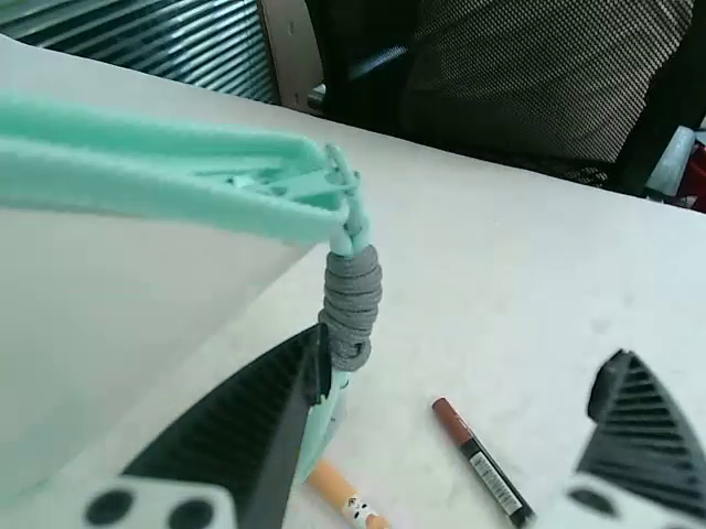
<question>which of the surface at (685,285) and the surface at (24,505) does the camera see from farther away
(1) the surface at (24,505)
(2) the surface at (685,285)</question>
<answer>(2) the surface at (685,285)</answer>
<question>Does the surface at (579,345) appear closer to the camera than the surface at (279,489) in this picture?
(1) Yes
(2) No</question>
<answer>(2) No</answer>
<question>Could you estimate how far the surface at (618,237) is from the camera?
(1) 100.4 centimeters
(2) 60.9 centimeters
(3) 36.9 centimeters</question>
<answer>(3) 36.9 centimeters</answer>
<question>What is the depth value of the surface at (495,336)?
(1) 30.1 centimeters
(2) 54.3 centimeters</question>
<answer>(1) 30.1 centimeters</answer>
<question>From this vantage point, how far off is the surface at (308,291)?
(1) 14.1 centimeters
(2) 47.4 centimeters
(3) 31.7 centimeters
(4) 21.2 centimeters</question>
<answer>(3) 31.7 centimeters</answer>
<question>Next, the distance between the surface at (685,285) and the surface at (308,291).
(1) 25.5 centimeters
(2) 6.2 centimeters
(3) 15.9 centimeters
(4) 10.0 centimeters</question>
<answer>(1) 25.5 centimeters</answer>
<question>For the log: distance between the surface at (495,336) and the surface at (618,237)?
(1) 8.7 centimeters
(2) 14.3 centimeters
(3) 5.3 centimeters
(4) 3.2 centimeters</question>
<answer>(2) 14.3 centimeters</answer>
